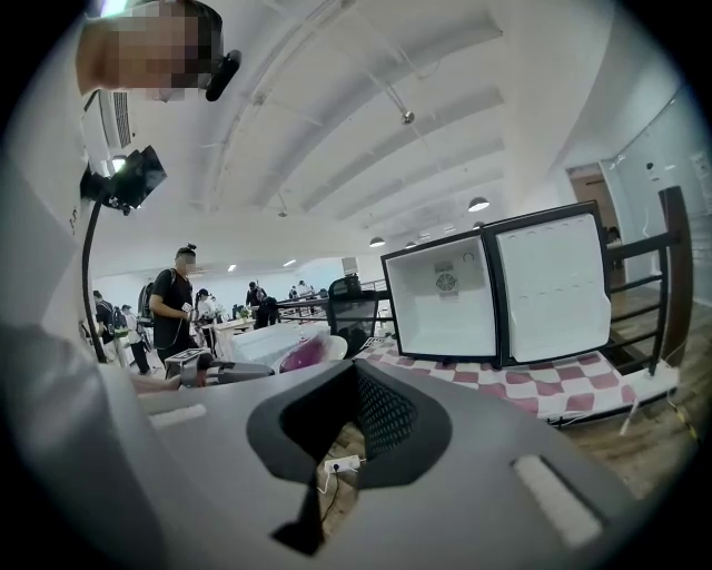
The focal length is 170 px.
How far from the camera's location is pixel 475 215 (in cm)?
470.9

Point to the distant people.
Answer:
(259, 298)

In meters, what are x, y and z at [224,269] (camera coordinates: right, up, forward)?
(-3.937, 0.348, 4.214)

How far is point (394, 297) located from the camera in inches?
29.76

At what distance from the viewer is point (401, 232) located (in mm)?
5909

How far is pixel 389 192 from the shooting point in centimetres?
457.7

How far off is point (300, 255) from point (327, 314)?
3.612m

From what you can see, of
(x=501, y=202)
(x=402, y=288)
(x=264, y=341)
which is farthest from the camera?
(x=501, y=202)

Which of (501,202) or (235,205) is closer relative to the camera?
(235,205)

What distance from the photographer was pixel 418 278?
886 mm

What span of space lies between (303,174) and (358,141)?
1.403 meters

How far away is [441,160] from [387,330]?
4.476 metres

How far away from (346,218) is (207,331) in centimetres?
520.4

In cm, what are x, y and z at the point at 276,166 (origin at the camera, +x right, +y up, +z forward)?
(-171.2, 244.1, 295.4)

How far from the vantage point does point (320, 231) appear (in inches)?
205.67

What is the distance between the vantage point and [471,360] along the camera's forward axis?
553 mm

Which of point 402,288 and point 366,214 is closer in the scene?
point 402,288

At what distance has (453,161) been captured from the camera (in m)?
3.435
